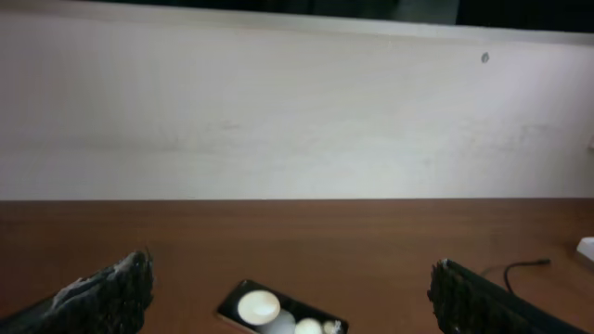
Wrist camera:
> What distance separates the spot at pixel <450, 252> from the camera?
54.9 cm
> Is the spot at pixel <320, 47> at less than 80 cm from the camera? (yes/no)
yes
> How far into the scene is the spot at pixel <405, 176>, counting from the camera?
71.1 cm
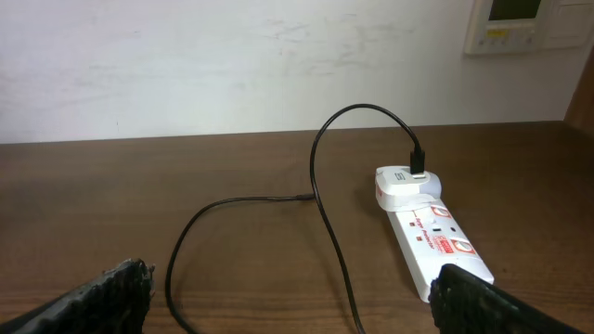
> What distance separates the spot at pixel <406, 156> from the camera?
51.4 cm
> Is the spot at pixel <198, 29> at less than 40 cm from the camera? (yes/no)
no
> How far into the scene is the spot at pixel <407, 97>, counting from the camera?
59.4 cm
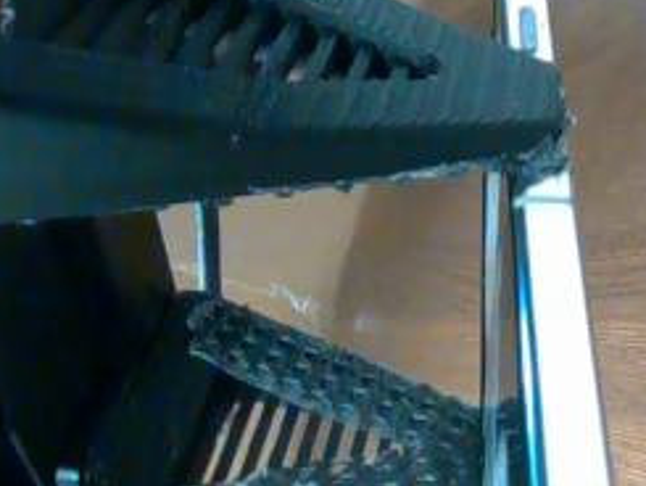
> What distance separates the spot at pixel <304, 320> from the camera?
82.4 cm
> Is the spot at pixel <304, 392> at less than 8 cm from the camera? (yes/no)
no
> How far into the scene is the spot at pixel <304, 408>, counting from the camera?
16.7 cm
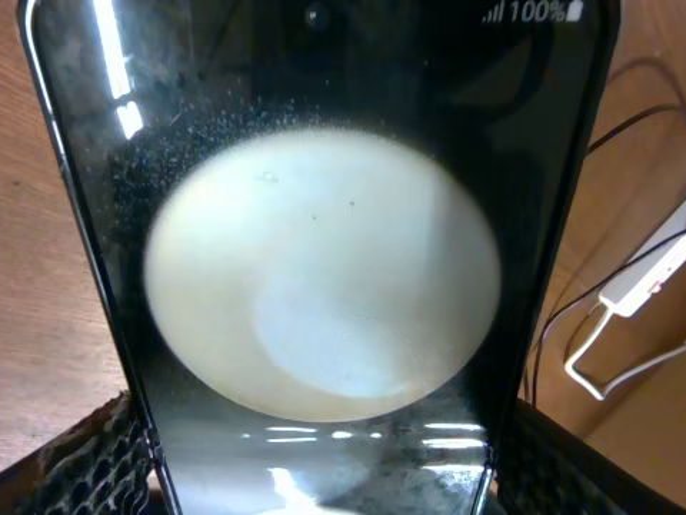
> What distance separates the spot at pixel <418, 182> from the camera?
7.0 cm
> Is the spot at pixel <12, 359> at less than 40 cm from the camera? (yes/no)
yes
> How far into the scene is the spot at pixel <276, 152>, counting from the camera?
6.7 cm
